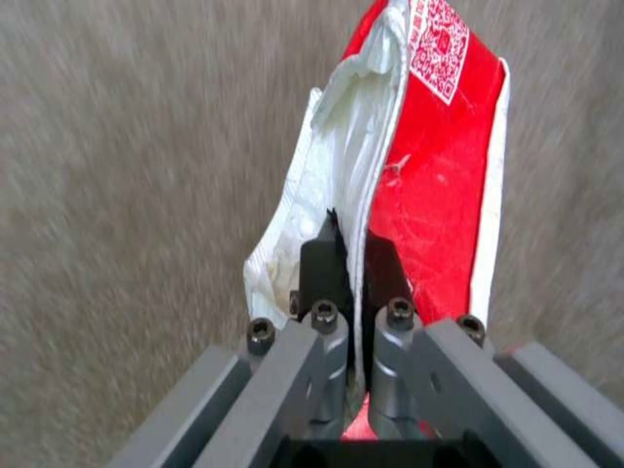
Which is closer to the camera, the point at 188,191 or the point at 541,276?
the point at 188,191

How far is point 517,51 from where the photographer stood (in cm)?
25.2

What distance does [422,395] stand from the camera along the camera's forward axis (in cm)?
8.3

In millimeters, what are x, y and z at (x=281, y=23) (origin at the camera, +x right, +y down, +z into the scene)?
(-21, -105, 209)

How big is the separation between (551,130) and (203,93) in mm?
262

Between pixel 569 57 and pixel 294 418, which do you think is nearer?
pixel 294 418

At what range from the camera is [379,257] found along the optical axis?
11.6 cm

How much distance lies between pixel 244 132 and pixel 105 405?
13.2cm

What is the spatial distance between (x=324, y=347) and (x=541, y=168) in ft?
0.787

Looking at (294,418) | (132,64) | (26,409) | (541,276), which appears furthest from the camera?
(541,276)

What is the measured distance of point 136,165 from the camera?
0.176 meters

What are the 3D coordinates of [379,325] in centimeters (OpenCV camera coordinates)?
(1.9, 2.0, 9.2)

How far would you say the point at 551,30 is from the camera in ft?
0.864

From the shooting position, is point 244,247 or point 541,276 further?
point 541,276

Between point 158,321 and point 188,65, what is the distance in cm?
11.4

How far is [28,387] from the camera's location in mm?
150

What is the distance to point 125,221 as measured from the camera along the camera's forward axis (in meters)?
0.170

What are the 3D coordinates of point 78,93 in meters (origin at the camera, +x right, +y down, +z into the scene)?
(-0.130, -0.059, 0.174)

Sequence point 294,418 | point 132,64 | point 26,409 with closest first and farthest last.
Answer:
point 294,418
point 26,409
point 132,64

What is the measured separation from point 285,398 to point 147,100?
0.169 m

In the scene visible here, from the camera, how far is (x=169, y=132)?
0.183 metres

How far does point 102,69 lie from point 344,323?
17.9cm

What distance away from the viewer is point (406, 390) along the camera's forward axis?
9.2cm
